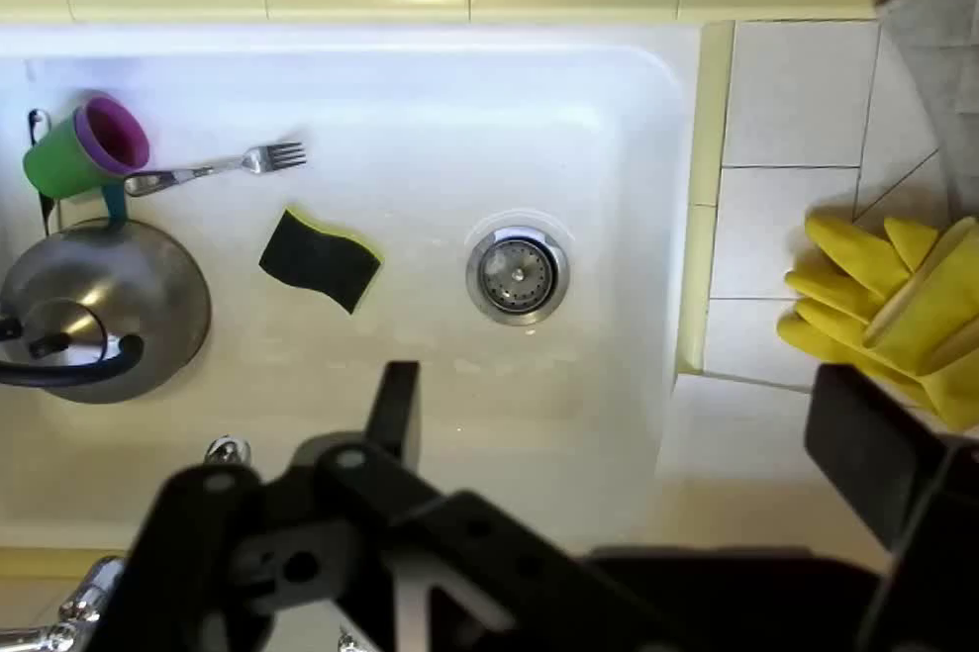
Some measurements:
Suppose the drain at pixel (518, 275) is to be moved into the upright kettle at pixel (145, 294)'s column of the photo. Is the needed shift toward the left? yes
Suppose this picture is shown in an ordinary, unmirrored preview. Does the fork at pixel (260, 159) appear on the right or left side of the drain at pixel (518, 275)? left
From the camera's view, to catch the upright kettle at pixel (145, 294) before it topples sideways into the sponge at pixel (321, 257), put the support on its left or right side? right
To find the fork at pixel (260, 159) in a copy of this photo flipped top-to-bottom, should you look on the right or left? left
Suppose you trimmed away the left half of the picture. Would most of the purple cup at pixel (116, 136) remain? no
